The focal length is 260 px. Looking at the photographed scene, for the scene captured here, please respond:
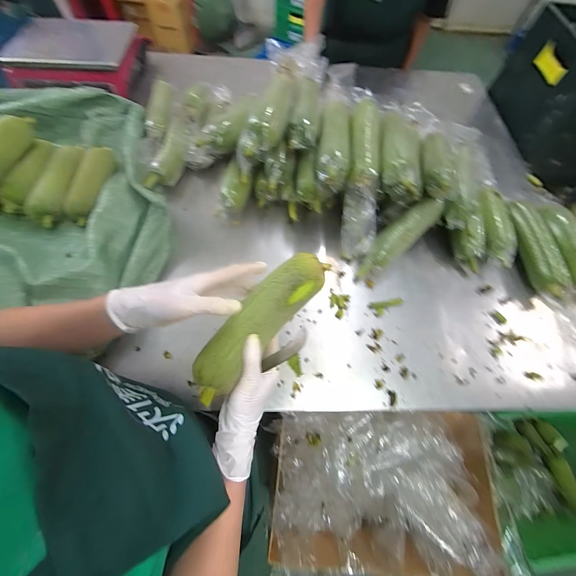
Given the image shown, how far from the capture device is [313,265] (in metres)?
0.340

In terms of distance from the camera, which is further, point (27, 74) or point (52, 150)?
point (27, 74)

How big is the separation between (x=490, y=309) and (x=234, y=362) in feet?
1.807

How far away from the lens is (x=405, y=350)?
0.506 m

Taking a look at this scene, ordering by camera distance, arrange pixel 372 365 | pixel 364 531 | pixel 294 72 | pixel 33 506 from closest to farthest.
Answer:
1. pixel 33 506
2. pixel 372 365
3. pixel 294 72
4. pixel 364 531

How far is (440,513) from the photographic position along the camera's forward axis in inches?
22.24

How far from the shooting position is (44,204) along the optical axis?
535 millimetres

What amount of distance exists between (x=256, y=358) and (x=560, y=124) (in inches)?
39.41

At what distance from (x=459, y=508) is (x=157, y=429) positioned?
646 mm

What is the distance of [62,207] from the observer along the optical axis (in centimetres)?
54.4

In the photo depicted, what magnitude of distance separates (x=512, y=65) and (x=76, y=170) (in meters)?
1.265

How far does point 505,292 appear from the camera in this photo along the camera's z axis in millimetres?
568

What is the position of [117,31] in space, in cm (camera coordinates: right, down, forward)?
(-47.3, -71.3, 73.4)

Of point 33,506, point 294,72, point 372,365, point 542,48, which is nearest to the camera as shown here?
point 33,506

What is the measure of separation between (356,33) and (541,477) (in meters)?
1.777

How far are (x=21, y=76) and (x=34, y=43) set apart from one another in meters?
0.105

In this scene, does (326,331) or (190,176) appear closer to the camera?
(326,331)

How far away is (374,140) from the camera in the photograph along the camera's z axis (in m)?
0.517

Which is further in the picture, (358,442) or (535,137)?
(535,137)

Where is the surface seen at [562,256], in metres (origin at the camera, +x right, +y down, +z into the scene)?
(0.580, -0.067, 0.557)

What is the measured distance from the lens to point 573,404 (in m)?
0.481

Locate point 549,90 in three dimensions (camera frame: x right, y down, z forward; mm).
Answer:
(707, -534, 712)

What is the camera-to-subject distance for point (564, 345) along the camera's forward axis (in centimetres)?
52.2
